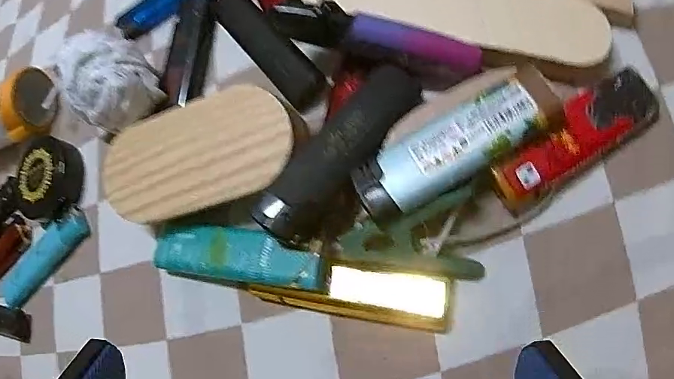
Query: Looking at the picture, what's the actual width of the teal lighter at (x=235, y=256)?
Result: 22 mm
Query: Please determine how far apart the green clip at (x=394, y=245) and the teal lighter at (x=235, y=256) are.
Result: 62 mm
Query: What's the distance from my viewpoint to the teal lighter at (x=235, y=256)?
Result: 181 mm
